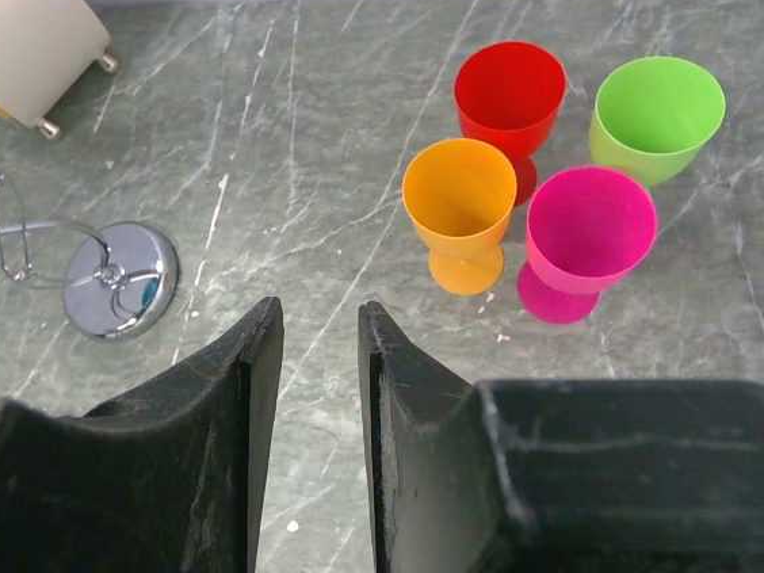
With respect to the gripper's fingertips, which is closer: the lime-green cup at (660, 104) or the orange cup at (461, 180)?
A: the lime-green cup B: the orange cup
B
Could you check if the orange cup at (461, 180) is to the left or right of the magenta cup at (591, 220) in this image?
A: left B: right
A
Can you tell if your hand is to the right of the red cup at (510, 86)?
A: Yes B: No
B
